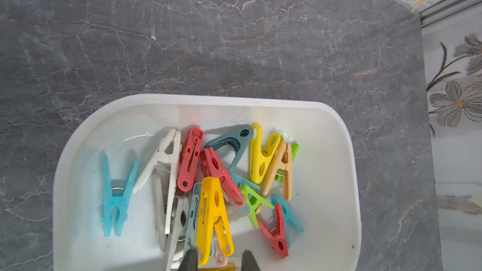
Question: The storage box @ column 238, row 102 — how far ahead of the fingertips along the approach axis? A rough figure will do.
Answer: ~9 centimeters.

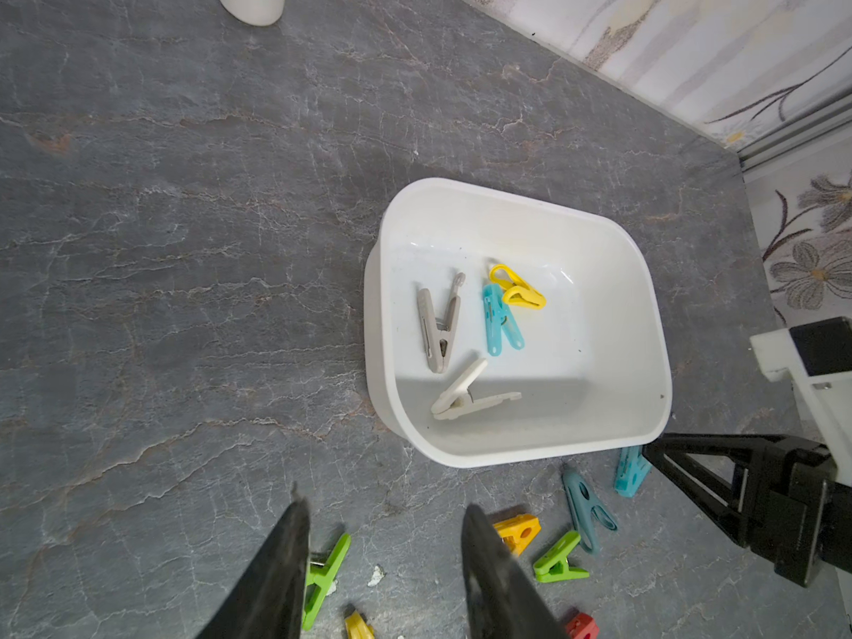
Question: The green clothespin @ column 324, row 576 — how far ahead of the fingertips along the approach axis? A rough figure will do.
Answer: ~6 centimeters.

